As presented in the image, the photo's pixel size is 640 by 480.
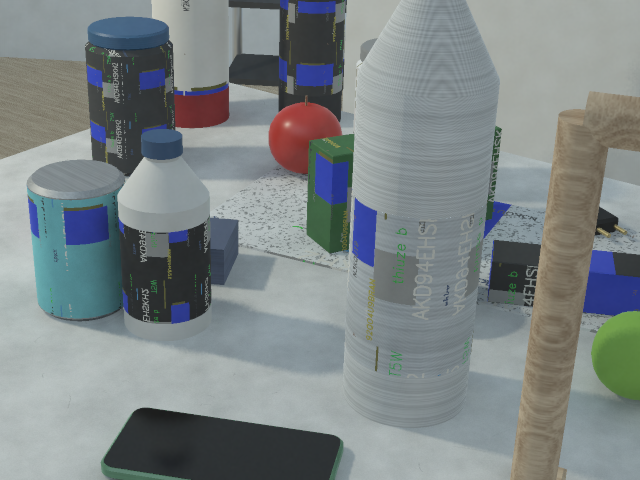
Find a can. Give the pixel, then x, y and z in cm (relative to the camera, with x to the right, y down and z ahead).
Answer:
[76,238], at (-18.3, -0.1, 79.8)

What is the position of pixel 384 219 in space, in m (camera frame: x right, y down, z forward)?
(0.040, -0.013, 0.659)

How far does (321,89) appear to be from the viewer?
123.8 cm

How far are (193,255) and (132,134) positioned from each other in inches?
12.93

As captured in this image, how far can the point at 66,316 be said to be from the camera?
2.713 feet

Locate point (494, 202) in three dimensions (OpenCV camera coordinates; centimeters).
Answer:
(17.5, -3.8, 106.7)

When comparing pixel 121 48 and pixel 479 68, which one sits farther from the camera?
pixel 121 48

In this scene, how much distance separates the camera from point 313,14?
1198mm

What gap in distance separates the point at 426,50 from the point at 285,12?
0.620 metres

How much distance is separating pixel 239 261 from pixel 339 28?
39.9 centimetres

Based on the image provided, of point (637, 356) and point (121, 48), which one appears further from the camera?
point (121, 48)

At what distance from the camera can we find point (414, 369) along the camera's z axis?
2.288 ft

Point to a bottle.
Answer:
(165, 243)

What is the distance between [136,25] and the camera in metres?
1.079

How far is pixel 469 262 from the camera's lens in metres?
0.679

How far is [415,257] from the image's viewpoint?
66.2 centimetres

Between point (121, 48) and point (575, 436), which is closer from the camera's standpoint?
point (575, 436)

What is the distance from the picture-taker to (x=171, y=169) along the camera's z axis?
0.771 metres

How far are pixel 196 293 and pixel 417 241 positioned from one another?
0.217 metres
